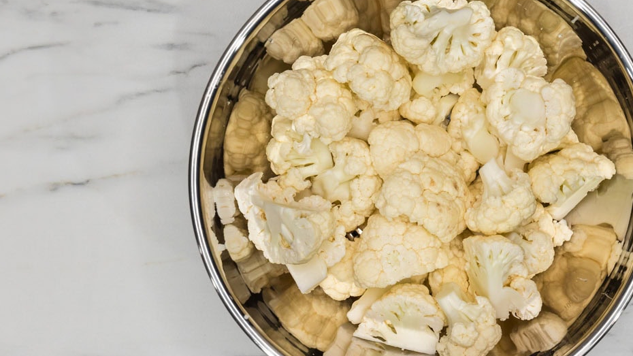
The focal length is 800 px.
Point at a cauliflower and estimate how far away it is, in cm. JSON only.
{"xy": [441, 33], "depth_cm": 40.3}
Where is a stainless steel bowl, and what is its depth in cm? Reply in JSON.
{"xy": [254, 58], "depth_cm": 41.9}
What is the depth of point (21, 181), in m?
0.481
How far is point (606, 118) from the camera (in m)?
0.427
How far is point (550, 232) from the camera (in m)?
0.430
